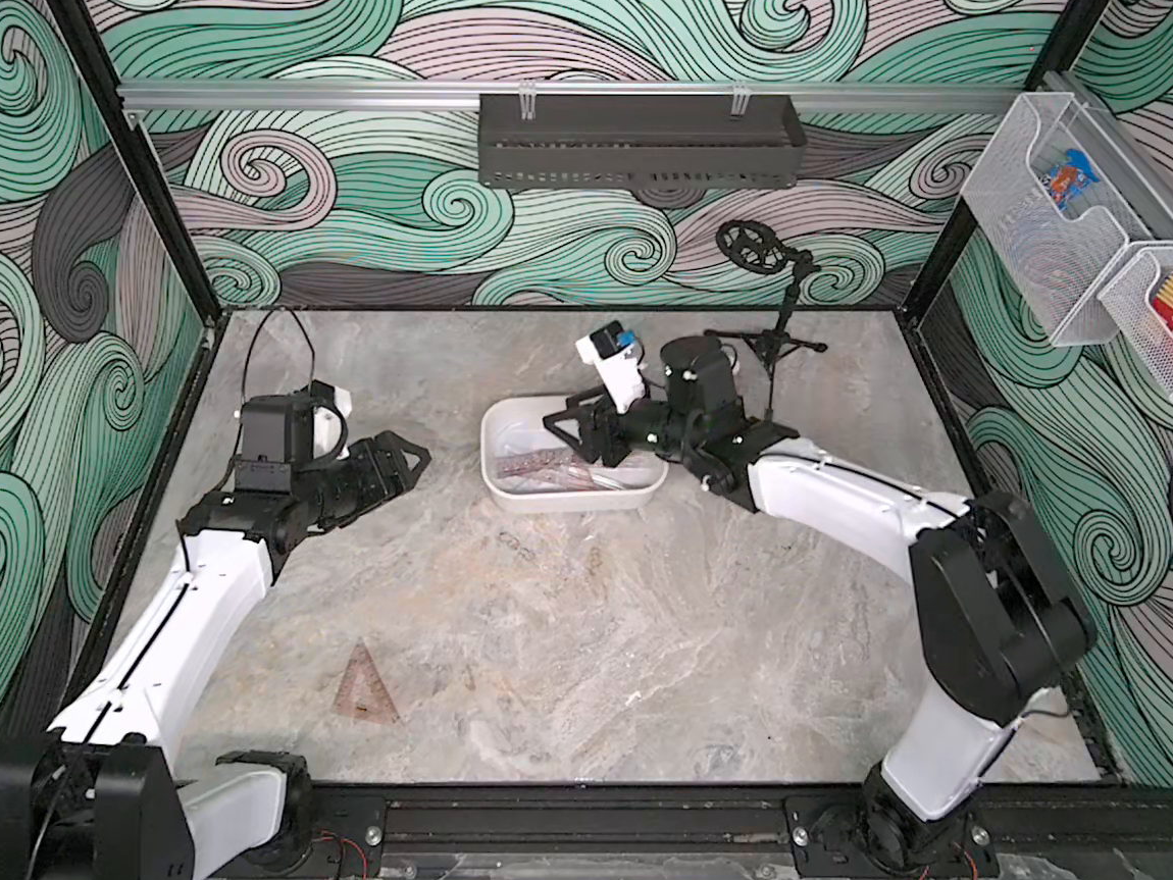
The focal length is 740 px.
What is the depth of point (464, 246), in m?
1.175
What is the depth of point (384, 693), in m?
0.844
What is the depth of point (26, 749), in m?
0.406
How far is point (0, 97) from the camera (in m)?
0.791
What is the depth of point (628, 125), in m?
0.966
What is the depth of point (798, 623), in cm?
89.7
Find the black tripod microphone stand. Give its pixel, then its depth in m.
(759, 248), 0.984 m
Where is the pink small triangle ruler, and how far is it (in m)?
(363, 690), 0.846 m
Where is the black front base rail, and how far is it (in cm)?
(1060, 822), 76.6 cm
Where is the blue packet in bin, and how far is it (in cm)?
(1065, 185), 85.7 cm
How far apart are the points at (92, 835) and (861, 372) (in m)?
1.092
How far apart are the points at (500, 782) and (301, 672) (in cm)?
26.0
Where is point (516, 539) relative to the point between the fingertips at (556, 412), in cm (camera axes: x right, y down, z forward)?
-4.8, 17.2, 9.6
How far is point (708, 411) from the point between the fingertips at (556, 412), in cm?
21.8
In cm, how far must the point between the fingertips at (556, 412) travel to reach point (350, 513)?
26.3
